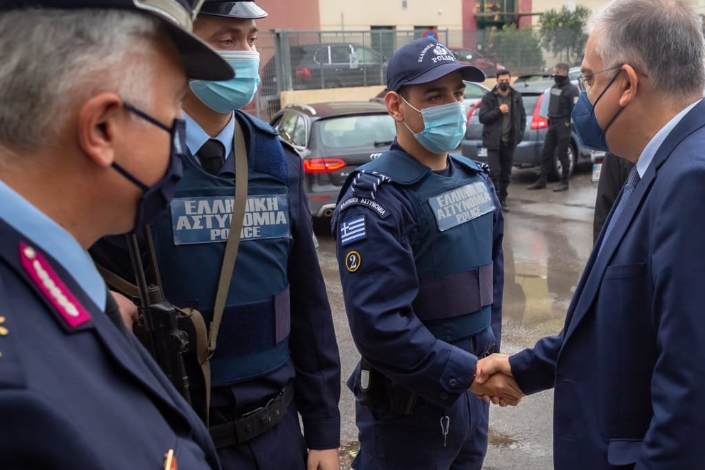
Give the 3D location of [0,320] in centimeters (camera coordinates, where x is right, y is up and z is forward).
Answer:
(-41, -10, 93)

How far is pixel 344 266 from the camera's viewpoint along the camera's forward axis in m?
2.63

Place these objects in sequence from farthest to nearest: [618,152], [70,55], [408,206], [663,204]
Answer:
[408,206], [618,152], [663,204], [70,55]

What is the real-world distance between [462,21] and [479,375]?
2899 cm

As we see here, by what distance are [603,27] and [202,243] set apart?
121 centimetres

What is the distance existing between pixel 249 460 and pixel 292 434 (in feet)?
0.59

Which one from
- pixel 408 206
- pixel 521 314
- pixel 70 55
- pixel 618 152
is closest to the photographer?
pixel 70 55

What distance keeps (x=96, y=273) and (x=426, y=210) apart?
63.6 inches

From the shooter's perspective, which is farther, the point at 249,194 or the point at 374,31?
the point at 374,31

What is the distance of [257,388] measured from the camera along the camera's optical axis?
2.26 m

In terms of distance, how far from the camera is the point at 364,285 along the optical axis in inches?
99.8

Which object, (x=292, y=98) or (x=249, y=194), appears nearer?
(x=249, y=194)

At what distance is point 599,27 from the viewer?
2.10 meters

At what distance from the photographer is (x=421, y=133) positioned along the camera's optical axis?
2.84m

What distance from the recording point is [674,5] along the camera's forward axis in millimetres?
2004

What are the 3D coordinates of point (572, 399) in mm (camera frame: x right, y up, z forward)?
(555, -414, 1991)

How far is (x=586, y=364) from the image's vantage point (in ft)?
6.42

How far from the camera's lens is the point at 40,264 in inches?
40.6

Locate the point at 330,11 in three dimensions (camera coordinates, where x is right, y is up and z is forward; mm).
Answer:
(-716, 7349, 26659)

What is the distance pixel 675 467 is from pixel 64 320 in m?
1.31

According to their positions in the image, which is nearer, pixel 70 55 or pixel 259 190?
pixel 70 55

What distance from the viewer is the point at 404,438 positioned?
263cm

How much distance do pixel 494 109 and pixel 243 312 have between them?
943 centimetres
